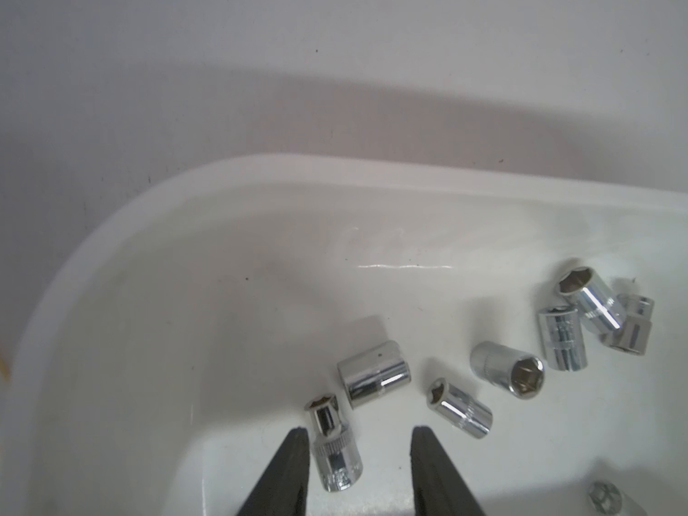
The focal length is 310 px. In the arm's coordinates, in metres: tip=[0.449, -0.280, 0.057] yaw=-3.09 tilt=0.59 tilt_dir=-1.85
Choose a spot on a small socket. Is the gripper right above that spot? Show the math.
Small socket: pixel (334, 446)
Spot straight below the gripper: (322, 394)
Gap right in the image ≈ 0.005 m
Gap up in the image ≈ -0.019 m
Image right, in the arm's axes = (cos(yaw), sin(yaw)) = (cos(-3.09), sin(-3.09)) = (-0.999, -0.052)
Image up, in the arm's axes = (-sin(yaw), cos(yaw)) = (0.052, -0.999)
Move = gap right * image right + gap up * image up = 0.005 * (-0.999, -0.052) + (-0.019) * (0.052, -0.999) = (-0.006, 0.019) m
Target = tip + move = (0.449, -0.280) + (-0.006, 0.019) = (0.443, -0.261) m
Distance to move = sqrt((-0.006)^2 + 0.019^2) = 0.01992 m
Lined up (within 0.02 m)? 0.01992 < 0.02, so yes
